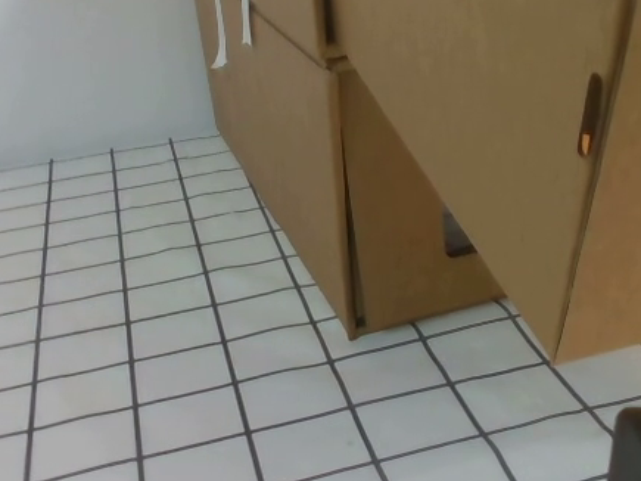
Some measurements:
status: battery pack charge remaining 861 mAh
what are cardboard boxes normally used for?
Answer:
they're normally used for packing, storing or shipping things.
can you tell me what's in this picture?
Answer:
a few brown cardboard boxes sit on a white surface marked with a grid of dark lines, with a pale wall behind them.
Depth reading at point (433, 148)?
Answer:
25.5 cm
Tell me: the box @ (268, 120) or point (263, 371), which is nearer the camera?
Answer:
point (263, 371)
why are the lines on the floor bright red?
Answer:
they aren't red, they're dark grey or black.
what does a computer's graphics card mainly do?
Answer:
renders images for the display
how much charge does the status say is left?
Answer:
the status says 861 mAh is left.
